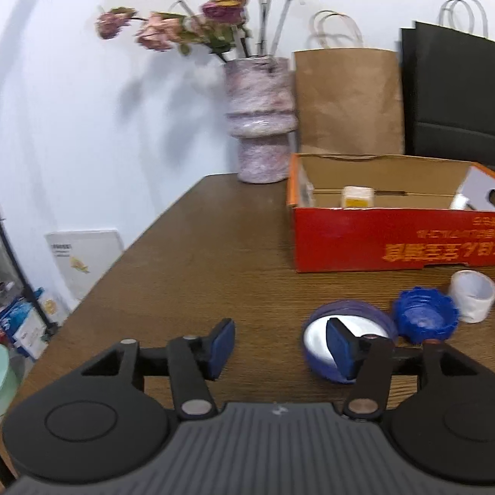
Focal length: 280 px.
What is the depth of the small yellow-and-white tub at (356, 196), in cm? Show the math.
True size ≈ 4.6 cm
Opposite edges: (341, 197), (374, 197)
Size in the image = 374 − 341 = 33 px
Distance = focal length × true size ÷ size in the image = 280 × 4.6 ÷ 33 = 39.0 cm
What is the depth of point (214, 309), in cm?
25.1
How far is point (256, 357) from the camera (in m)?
0.20
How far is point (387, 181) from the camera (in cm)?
45.8
